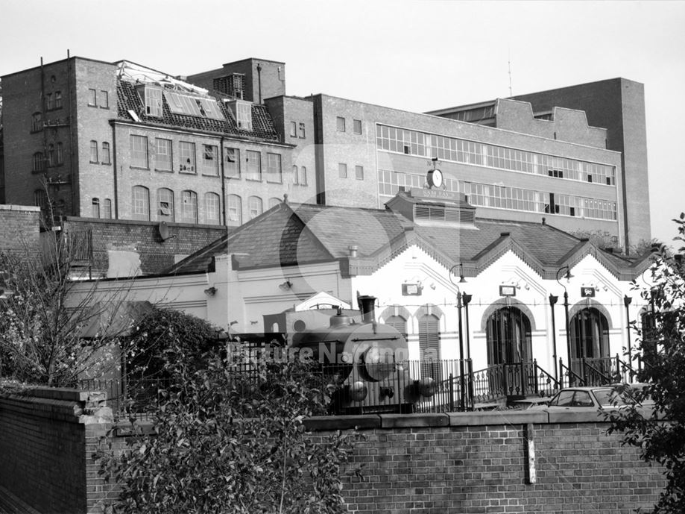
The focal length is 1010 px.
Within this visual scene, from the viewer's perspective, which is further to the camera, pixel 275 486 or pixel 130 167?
pixel 130 167

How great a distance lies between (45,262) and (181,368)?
2316 centimetres

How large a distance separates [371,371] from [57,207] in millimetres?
44373

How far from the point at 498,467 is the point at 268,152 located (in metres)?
62.4

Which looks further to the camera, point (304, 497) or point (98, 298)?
point (98, 298)

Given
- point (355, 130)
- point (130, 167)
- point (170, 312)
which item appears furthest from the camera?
point (355, 130)

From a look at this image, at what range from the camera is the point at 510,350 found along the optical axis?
34.8m

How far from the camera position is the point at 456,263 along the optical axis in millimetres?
32433

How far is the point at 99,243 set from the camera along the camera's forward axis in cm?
4039

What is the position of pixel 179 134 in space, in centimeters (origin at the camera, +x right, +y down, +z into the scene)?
(-1118, -838, 6920)

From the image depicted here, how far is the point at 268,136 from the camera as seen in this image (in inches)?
2987

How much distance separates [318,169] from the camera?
7900cm

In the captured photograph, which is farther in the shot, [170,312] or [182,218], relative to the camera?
[182,218]

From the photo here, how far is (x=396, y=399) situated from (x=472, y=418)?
355 inches

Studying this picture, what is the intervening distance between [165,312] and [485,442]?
14671 mm

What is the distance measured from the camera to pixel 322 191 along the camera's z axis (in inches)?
3088

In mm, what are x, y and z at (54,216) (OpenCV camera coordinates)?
(-13739, -1922, 48234)

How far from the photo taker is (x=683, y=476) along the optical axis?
36.4 feet

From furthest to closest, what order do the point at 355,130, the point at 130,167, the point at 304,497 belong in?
the point at 355,130 > the point at 130,167 > the point at 304,497

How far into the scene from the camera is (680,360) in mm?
10715

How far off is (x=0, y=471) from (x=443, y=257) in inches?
684

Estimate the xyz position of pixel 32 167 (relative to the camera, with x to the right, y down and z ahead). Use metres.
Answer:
(-20.27, -5.85, 66.02)

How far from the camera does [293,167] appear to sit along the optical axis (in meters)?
77.4
